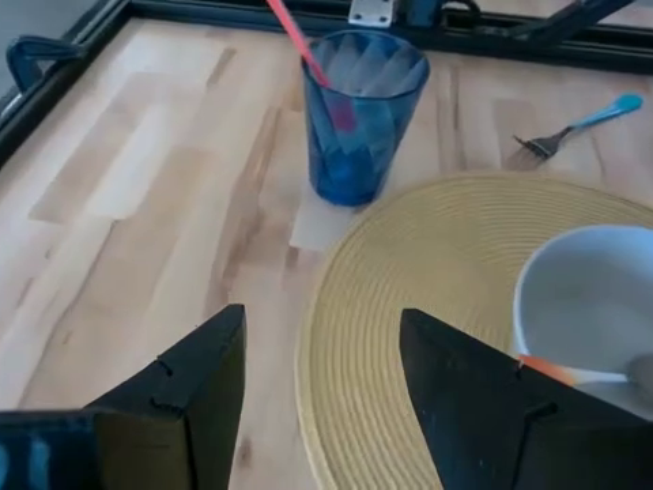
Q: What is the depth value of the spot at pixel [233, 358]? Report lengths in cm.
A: about 8.5cm
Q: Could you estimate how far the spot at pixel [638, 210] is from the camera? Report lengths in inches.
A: about 15.7in
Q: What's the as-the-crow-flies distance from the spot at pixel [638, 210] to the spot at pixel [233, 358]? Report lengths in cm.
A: about 42.7cm
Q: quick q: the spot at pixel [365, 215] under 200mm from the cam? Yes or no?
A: no
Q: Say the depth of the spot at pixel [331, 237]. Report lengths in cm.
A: about 35.7cm
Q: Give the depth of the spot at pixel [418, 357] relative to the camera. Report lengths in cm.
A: about 9.5cm
